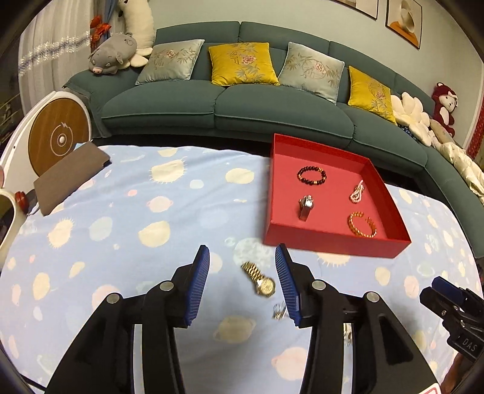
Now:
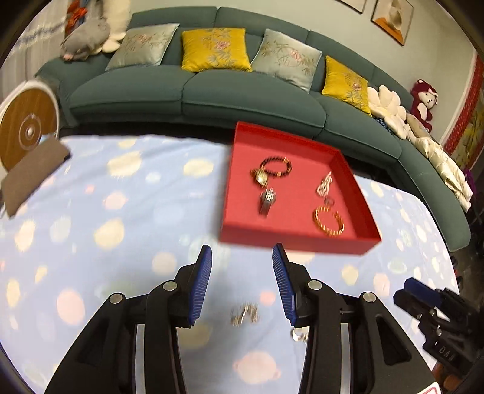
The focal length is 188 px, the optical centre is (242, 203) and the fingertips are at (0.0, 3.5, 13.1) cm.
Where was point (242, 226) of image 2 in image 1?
[286, 226]
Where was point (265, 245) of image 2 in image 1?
[306, 247]
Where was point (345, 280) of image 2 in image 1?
[379, 282]
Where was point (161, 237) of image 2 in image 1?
[206, 238]
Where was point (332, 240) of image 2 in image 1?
[366, 243]
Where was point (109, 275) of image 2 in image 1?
[154, 273]
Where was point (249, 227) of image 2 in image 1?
[293, 227]
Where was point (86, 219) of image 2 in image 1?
[130, 220]
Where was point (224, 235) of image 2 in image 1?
[268, 237]
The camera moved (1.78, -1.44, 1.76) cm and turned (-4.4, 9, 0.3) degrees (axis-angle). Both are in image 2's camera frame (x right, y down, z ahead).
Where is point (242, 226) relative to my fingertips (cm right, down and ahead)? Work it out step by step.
In image 1: (286, 226)
Lens distortion: small
Corrected for the turn = (286, 226) rotated by (4.4, -9, -0.3) degrees = (256, 211)
Shift in y = 211 - 226 = -15 px
Pixels from centre = 211 - 203 = 8 px
Depth = (focal length * move down - pixels from centre * move ahead) / shift = (188 * (-1.44) - 8 * 1.76) / (-15) = (-270.72 - 14.08) / (-15) = -284.8 / (-15) = 19.0 cm
Right of the camera = (x - centre x) * depth / focal length = (242 - 242) * 19.0 / 188 = 0.0 cm
Down from the camera = (y - centre y) * depth / focal length = (226 - 203) * 19.0 / 188 = 2.3 cm
Offset = (right, down, depth) - fingertips = (0.0, 2.3, 19.0) - (0.0, 3.5, 13.1) = (0.0, -1.2, 5.9) cm
Would closing now pinch that exact spot? no
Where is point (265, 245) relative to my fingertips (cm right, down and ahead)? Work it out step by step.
In image 1: (306, 247)
Lens distortion: too large to triangulate
Depth ≈ 23.0 cm
Right of the camera = (x - centre x) * depth / focal length = (265 - 242) * 23.0 / 188 = 2.8 cm
Down from the camera = (y - centre y) * depth / focal length = (245 - 203) * 23.0 / 188 = 5.1 cm
Offset = (right, down, depth) - fingertips = (2.8, 5.1, 23.0) - (0.0, 3.5, 13.1) = (2.8, 1.6, 9.9) cm
Would closing now pinch that exact spot? no
